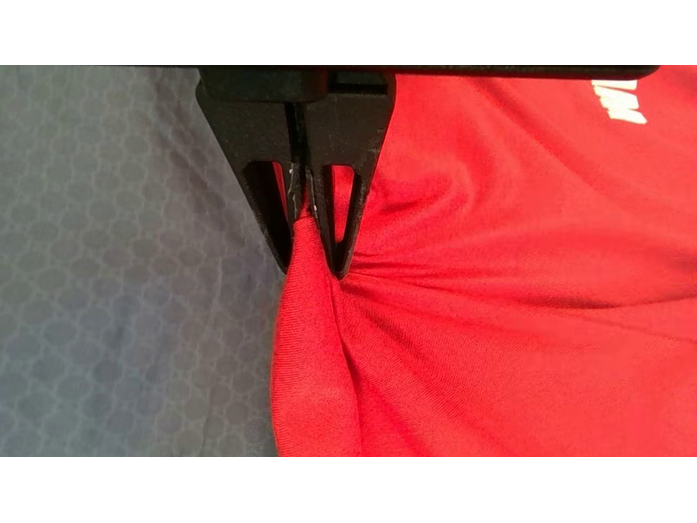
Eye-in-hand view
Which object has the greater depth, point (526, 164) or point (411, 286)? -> Point (526, 164)
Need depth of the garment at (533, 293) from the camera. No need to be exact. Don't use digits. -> One hundred forty-two millimetres
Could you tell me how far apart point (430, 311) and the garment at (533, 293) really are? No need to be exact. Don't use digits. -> Forty-five millimetres
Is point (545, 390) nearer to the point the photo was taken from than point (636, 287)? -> Yes
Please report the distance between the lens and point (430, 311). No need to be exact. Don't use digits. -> One hundred thirty-five millimetres
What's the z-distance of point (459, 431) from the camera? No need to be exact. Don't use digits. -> One hundred twenty-one millimetres
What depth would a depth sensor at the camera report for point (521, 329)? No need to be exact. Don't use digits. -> One hundred thirty-six millimetres
